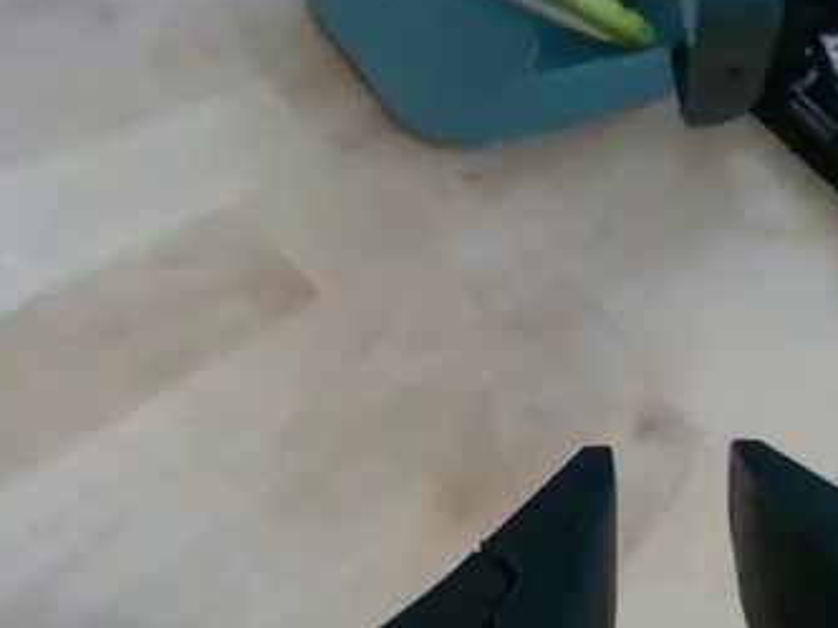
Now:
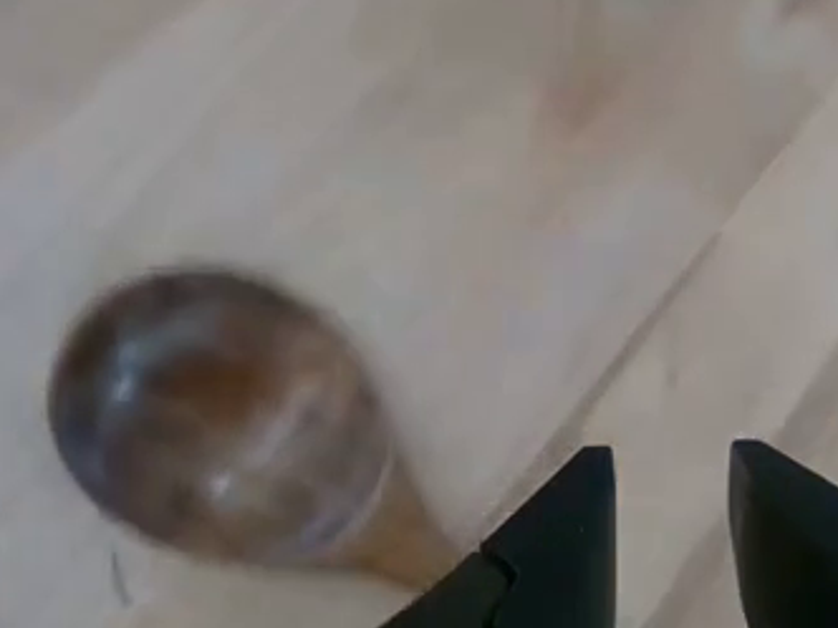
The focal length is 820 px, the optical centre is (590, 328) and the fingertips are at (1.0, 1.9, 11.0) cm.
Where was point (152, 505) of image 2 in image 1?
out of view
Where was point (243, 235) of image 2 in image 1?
[152, 604]
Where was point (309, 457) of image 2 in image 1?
out of view
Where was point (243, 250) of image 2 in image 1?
[152, 617]
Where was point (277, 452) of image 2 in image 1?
out of view
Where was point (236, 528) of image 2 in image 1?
out of view
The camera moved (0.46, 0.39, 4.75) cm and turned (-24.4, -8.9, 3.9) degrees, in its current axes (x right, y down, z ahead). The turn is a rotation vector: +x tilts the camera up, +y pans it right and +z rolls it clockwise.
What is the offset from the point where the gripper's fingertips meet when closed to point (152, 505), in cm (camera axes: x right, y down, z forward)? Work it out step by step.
Match in image 1: out of view, so can't triangulate
Depth ≈ 16.2 cm
Right of the camera = (x − centre x) × depth / focal length = (152 − 590) × 16.2 / 820 = -8.7 cm
Down from the camera = (y − centre y) × depth / focal length = (505 − 328) × 16.2 / 820 = 3.5 cm
From the fingertips = (right, down, depth) − fingertips = (-8.7, 3.5, 16.2) − (1.0, 1.9, 11.0) = (-9.7, 1.6, 5.2) cm
Is that point where the fingertips would close? no
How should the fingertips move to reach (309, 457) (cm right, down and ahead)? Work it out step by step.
Match in image 1: out of view, so can't triangulate
Depth ≈ 17.2 cm
Right of the camera = (x − centre x) × depth / focal length = (309 − 590) × 17.2 / 820 = -5.9 cm
Down from the camera = (y − centre y) × depth / focal length = (457 − 328) × 17.2 / 820 = 2.7 cm
From the fingertips = (right, down, depth) − fingertips = (-5.9, 2.7, 17.2) − (1.0, 1.9, 11.0) = (-6.9, 0.8, 6.2) cm
Is that point where the fingertips would close? no
